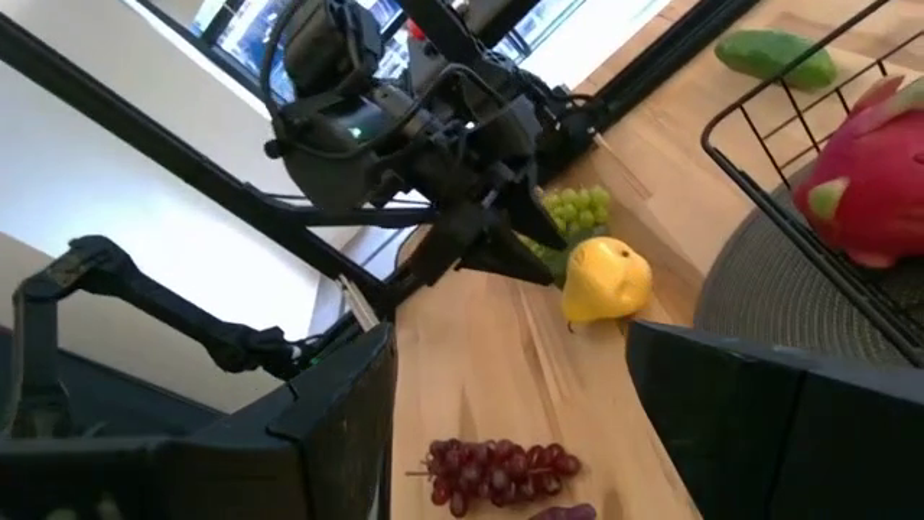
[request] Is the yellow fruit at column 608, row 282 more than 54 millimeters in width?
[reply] yes
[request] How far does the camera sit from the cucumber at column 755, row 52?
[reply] From the viewpoint of this photo, the cucumber at column 755, row 52 is 473 millimeters away.
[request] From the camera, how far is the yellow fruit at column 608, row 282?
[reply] The distance between the lens and the yellow fruit at column 608, row 282 is 419 millimeters.
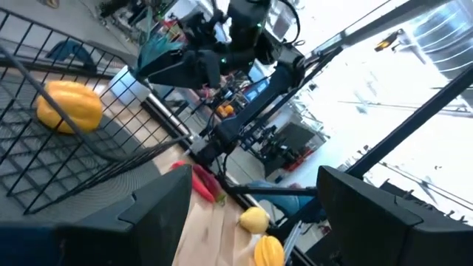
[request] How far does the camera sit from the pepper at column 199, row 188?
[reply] From the viewpoint of this photo, the pepper at column 199, row 188 is 610 millimeters away.
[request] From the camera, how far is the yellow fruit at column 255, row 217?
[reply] The distance between the lens and the yellow fruit at column 255, row 217 is 657 millimeters.
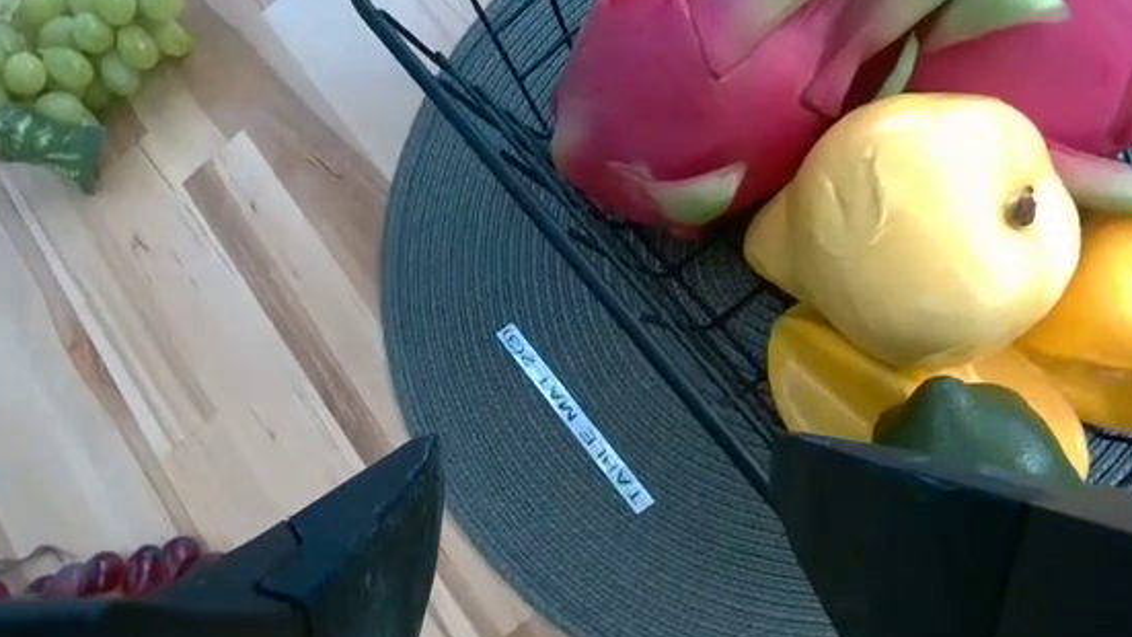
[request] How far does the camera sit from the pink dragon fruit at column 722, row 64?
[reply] From the viewpoint of this photo, the pink dragon fruit at column 722, row 64 is 188 millimeters away.
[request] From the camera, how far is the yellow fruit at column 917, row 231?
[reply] The distance between the lens and the yellow fruit at column 917, row 231 is 165 millimeters.
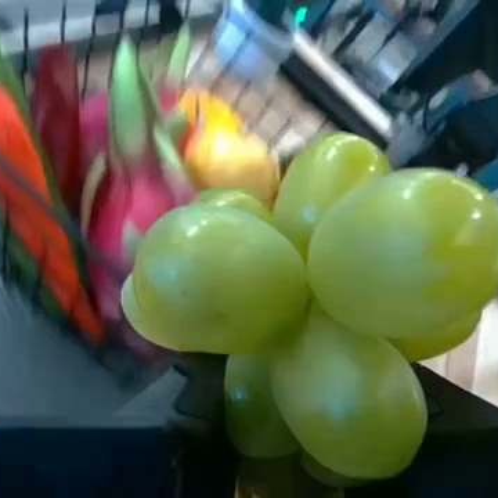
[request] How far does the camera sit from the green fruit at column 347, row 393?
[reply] From the viewpoint of this photo, the green fruit at column 347, row 393 is 62 millimeters away.
